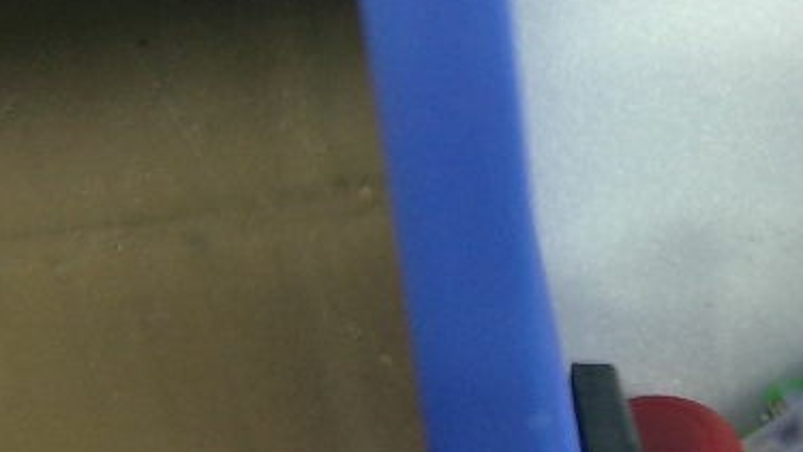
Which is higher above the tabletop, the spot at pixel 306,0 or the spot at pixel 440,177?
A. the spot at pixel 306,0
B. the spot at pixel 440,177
B
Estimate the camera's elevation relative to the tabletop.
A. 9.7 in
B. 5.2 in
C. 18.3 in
A
